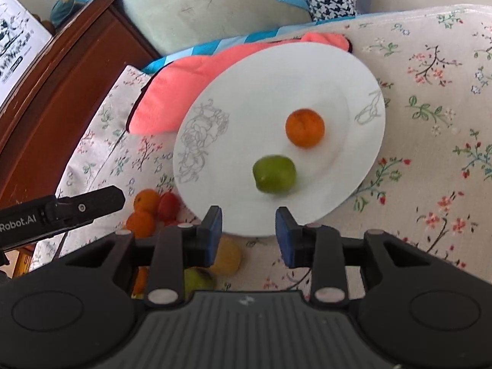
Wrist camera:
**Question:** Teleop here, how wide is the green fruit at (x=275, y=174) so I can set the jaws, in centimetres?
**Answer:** Roughly 3cm

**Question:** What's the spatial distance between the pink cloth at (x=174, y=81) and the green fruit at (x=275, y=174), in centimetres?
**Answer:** Roughly 22cm

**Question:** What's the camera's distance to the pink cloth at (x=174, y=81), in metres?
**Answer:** Roughly 0.36m

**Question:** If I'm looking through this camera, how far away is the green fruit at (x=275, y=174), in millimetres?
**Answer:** Roughly 205mm

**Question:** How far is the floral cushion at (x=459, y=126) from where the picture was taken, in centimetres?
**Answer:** Roughly 18cm

